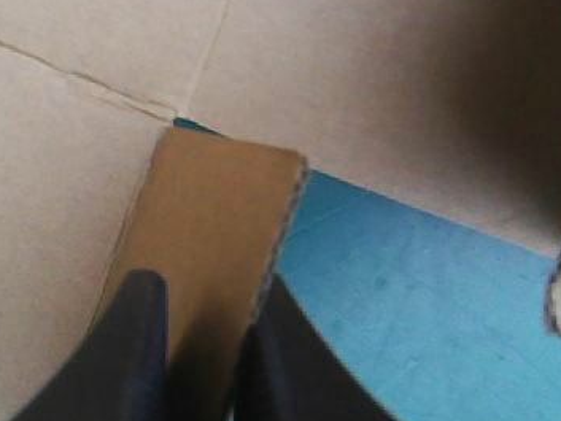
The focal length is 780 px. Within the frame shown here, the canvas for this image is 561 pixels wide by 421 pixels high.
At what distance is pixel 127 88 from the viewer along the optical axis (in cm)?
18.0

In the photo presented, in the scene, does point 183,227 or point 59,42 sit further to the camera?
point 59,42

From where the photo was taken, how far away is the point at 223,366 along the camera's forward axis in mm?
105

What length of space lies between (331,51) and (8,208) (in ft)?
0.280

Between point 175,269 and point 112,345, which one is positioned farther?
point 175,269

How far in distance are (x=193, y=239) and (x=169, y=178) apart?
0.107 feet

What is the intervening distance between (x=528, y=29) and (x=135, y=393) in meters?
0.135

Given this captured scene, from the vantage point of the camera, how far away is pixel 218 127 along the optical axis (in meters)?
0.183

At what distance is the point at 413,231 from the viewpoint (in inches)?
7.54

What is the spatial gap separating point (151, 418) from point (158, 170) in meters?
0.087

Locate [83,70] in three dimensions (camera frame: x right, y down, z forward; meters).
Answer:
(-0.046, -0.033, 0.179)

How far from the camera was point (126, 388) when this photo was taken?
3.39 inches

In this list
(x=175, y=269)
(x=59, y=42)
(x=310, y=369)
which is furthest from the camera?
(x=59, y=42)

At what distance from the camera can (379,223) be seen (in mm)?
191

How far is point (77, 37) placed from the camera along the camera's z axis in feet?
0.580

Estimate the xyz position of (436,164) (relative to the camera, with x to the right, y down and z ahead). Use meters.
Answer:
(0.036, -0.011, 0.188)

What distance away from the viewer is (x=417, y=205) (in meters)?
0.190

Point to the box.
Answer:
(215, 205)
